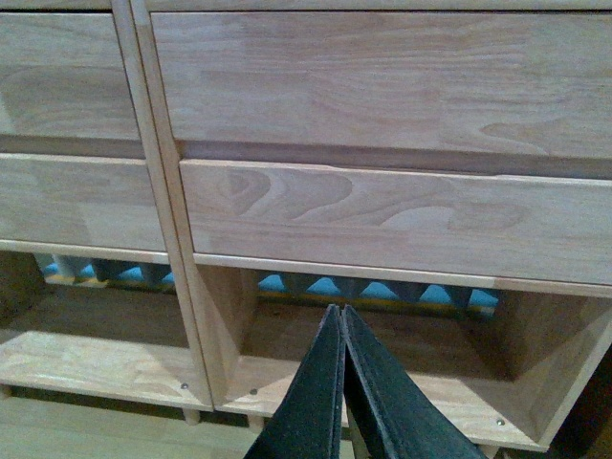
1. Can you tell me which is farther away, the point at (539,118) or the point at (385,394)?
The point at (539,118) is further.
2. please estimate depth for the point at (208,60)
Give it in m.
Roughly 0.387 m.
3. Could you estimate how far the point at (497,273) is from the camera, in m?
Around 0.475 m.
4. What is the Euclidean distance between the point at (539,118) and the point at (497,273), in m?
Around 0.193 m, point to point.
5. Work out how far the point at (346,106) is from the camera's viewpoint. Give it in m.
Looks like 0.391 m.
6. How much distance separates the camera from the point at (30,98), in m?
About 0.438 m.
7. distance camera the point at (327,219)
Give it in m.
Looks like 0.467 m.
